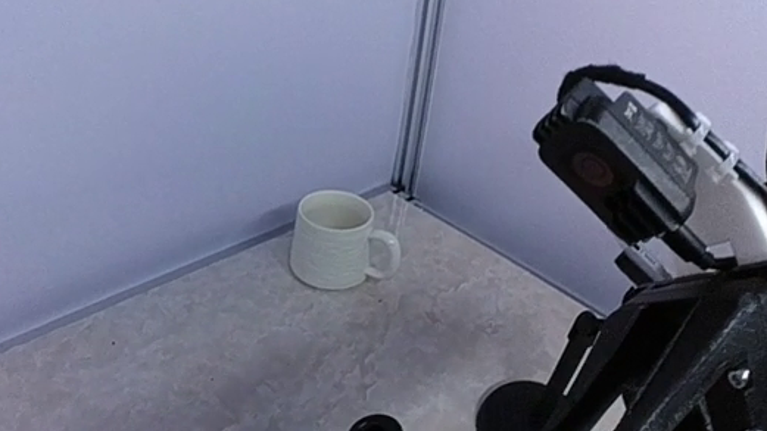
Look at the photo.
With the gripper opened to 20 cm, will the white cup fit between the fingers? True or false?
true
